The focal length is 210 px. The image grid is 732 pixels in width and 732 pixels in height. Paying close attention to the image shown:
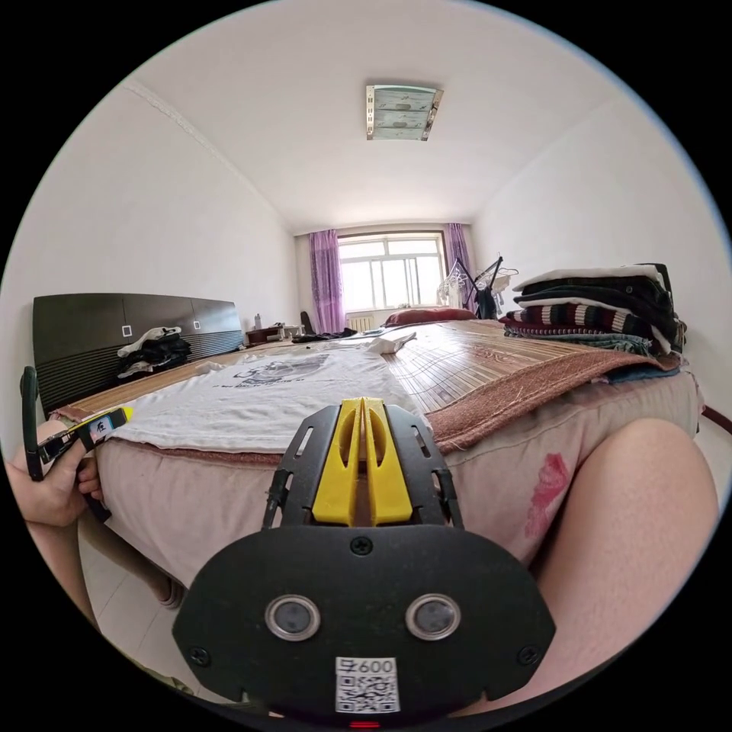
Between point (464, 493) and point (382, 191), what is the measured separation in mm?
4458

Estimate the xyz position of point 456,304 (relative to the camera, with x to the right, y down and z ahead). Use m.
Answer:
(1.621, -1.293, 3.590)

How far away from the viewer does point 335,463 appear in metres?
0.077

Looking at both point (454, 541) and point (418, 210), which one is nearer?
point (454, 541)

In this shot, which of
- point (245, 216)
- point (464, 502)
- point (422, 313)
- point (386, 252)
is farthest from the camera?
point (386, 252)

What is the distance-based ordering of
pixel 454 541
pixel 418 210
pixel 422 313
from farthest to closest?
pixel 418 210, pixel 422 313, pixel 454 541

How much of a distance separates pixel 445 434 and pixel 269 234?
14.453 ft

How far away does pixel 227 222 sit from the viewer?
2.048 metres

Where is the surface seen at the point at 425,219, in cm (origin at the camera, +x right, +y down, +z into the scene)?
(128.1, -347.1, 392.1)

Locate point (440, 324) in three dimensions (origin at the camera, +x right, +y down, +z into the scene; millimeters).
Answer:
(410, -288, 1147)

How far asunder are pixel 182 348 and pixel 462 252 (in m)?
5.228

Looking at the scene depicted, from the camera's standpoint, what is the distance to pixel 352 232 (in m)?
4.294

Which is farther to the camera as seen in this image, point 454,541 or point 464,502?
point 464,502

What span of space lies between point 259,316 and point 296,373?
9.303 feet

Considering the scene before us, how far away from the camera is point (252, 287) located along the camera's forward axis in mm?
2796

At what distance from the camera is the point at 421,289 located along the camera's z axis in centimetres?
471.3

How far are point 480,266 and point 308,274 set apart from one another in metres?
3.891

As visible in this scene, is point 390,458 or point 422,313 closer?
point 390,458

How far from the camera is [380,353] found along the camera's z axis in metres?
0.672

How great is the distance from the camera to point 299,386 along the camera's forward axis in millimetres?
371

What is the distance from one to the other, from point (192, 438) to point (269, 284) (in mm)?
3825

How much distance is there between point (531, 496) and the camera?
10.9 cm

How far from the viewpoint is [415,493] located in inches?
2.52
